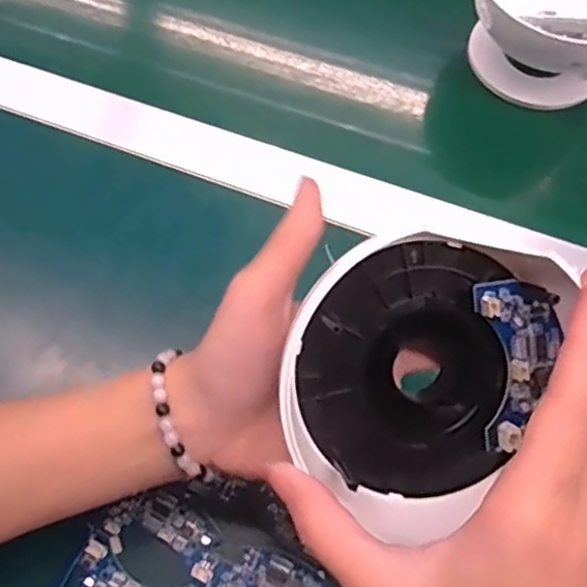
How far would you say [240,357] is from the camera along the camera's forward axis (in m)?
0.246

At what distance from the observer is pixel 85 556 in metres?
0.326

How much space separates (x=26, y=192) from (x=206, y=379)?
0.807 ft

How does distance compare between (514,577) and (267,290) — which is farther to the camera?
(267,290)

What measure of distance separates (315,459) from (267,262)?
0.245 ft

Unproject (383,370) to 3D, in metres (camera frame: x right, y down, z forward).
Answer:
(0.034, 0.029, 0.259)

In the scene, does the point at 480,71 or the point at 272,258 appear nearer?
the point at 272,258

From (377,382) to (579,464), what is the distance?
0.077 meters

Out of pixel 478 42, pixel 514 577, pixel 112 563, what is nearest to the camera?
pixel 514 577

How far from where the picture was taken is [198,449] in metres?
0.260

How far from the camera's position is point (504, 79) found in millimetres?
469

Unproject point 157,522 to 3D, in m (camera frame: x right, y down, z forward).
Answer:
(-0.070, 0.115, 0.337)

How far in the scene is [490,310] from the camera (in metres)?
0.250

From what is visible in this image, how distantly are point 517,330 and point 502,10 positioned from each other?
0.238 meters

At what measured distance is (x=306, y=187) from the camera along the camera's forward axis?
24.6cm

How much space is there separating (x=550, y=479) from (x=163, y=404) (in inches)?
5.40

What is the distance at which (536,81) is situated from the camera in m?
0.465

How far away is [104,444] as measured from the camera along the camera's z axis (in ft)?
0.856

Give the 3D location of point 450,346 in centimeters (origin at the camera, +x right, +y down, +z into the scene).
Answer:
(6.0, 2.0, 26.3)

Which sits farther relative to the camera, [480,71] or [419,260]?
[480,71]

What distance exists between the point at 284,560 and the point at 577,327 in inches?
7.82

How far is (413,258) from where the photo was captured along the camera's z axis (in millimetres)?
252

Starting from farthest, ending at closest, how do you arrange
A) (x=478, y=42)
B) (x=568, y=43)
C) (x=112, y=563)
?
(x=478, y=42) > (x=568, y=43) > (x=112, y=563)
